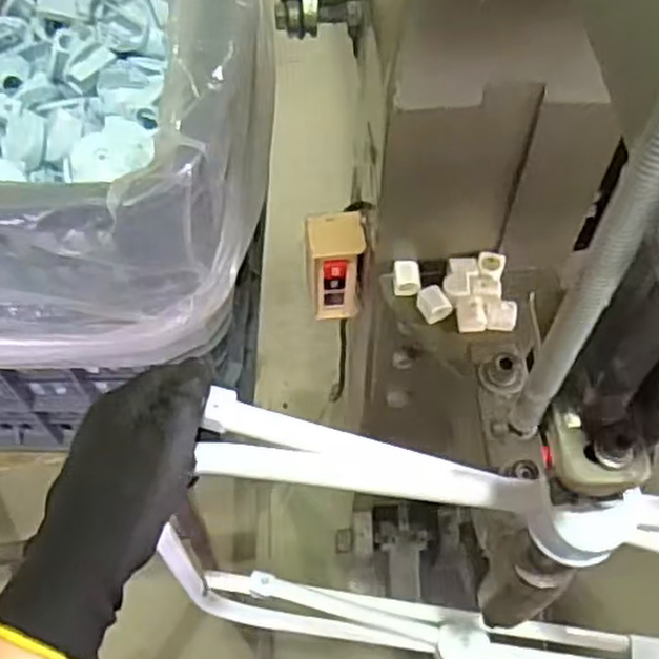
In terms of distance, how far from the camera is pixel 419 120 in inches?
19.49

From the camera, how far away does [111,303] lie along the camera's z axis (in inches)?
21.77

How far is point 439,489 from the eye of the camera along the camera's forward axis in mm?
385

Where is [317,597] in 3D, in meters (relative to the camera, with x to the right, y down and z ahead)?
(-0.011, 0.261, 0.762)

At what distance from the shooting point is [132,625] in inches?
53.81

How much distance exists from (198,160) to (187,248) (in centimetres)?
6.7

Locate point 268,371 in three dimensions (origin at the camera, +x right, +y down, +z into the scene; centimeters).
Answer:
(-12.8, 8.9, 165.1)

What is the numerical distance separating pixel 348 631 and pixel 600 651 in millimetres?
251

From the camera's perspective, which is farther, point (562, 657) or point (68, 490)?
point (562, 657)

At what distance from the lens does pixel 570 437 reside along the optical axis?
0.270 meters

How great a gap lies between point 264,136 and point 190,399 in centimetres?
36.3

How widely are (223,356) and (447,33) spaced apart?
350mm

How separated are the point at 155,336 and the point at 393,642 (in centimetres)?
39.1

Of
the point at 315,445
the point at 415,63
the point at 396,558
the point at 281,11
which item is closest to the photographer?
the point at 315,445

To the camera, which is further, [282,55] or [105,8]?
[282,55]

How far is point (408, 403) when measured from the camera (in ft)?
2.580

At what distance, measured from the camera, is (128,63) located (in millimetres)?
721

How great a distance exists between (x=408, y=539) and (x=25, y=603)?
0.943 m

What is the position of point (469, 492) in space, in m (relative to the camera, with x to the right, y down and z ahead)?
(0.068, 0.080, 0.381)

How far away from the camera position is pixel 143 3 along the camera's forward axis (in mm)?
722

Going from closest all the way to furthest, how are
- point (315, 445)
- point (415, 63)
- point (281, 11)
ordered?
point (315, 445)
point (415, 63)
point (281, 11)

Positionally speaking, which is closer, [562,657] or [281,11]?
[281,11]

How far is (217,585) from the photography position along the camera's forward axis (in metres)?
0.747
